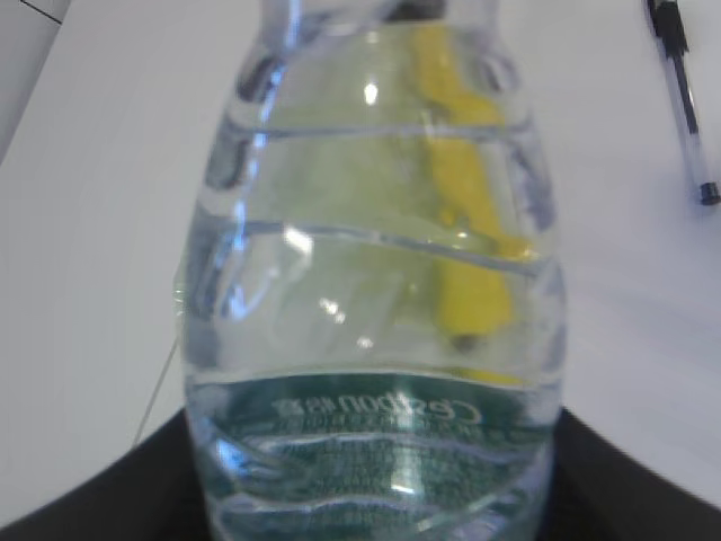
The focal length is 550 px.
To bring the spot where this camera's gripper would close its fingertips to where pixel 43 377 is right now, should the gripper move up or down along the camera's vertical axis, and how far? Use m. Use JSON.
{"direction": "down", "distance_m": 0.101}

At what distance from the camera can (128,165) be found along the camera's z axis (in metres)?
0.60

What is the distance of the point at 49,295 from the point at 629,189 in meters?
0.60

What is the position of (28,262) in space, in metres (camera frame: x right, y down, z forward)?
(-0.407, 0.013, 0.684)

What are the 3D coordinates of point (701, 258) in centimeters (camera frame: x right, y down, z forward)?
(15.6, 0.3, 25.6)

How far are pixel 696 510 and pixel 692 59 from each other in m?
0.28

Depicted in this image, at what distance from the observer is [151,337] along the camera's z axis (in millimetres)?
498

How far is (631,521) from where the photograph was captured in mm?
64

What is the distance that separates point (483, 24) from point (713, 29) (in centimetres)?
13.6

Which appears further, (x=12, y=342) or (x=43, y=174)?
(x=43, y=174)

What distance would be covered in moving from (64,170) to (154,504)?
2.370 ft

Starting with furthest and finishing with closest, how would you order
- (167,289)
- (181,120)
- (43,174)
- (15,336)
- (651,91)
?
(43,174) > (15,336) > (181,120) > (167,289) > (651,91)

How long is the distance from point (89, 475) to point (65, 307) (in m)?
0.19

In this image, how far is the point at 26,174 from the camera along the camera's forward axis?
0.76 meters

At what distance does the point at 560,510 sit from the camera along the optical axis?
0.08 meters

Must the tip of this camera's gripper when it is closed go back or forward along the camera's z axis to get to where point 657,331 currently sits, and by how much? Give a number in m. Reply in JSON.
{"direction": "forward", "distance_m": 0.139}

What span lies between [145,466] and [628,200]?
0.27m

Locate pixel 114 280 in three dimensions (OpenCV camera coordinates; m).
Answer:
(-0.248, 0.029, 0.559)

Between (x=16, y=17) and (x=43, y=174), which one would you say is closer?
(x=43, y=174)

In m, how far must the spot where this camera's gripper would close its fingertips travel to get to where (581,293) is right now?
0.20

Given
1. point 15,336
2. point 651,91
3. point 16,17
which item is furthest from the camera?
point 16,17

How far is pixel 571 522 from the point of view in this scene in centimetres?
7.2

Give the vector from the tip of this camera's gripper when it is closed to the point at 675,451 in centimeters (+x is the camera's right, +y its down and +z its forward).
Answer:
(13.4, 5.5, 12.2)

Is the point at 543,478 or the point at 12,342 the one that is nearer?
the point at 543,478

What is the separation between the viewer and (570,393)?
0.899 feet

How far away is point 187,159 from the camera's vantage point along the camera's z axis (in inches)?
21.24

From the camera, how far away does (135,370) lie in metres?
0.50
